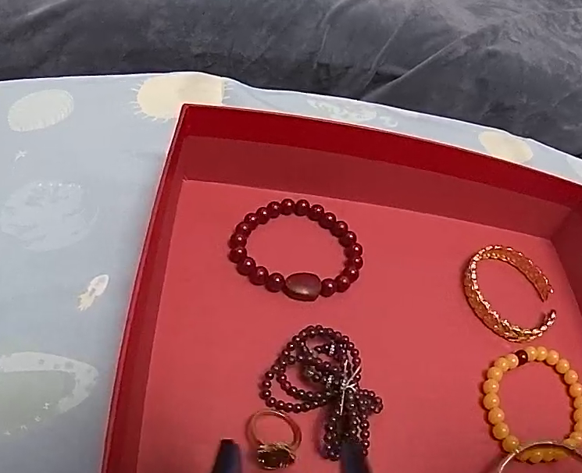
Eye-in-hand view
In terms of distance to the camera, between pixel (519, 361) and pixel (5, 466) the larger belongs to pixel (519, 361).
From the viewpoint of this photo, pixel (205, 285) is 0.211 m away.
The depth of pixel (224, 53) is 0.687 m.
